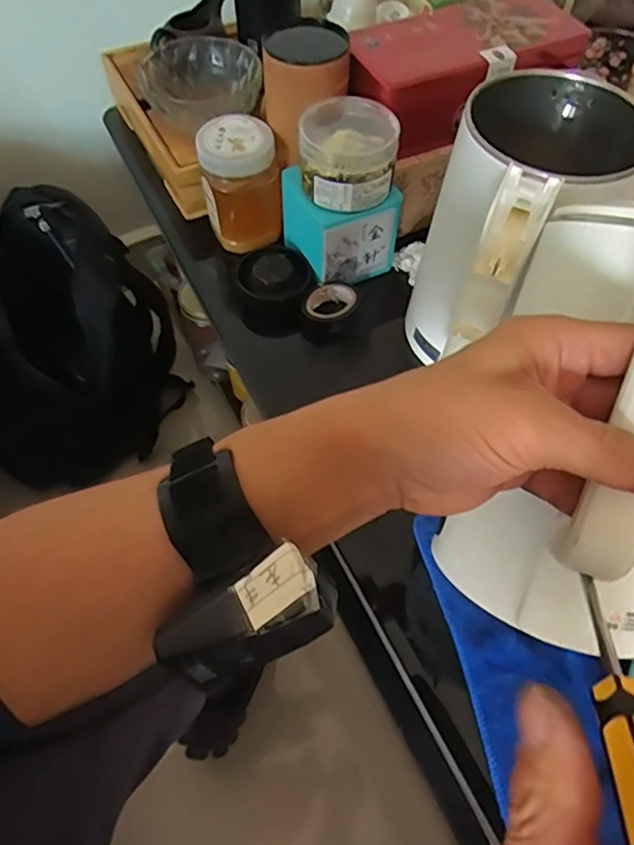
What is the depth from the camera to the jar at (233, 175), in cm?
56.4
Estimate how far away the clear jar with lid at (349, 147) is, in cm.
49.3
